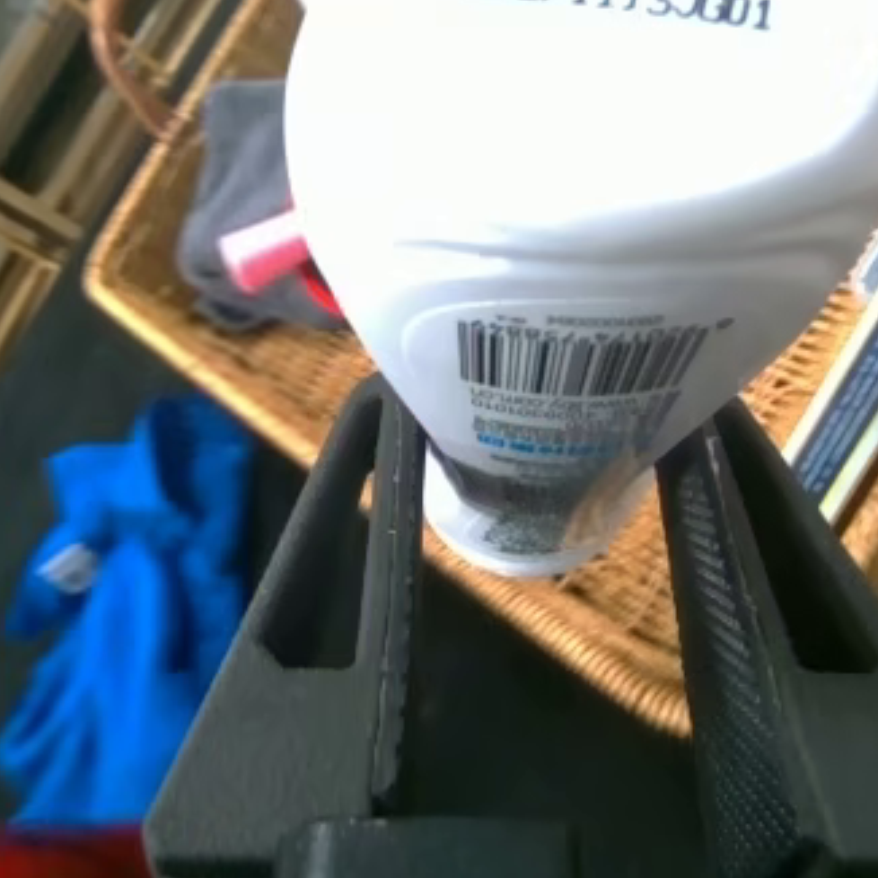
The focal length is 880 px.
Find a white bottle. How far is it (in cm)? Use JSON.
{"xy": [601, 117], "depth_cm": 5.2}
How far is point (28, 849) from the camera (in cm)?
24.2
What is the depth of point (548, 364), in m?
0.063
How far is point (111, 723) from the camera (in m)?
0.359
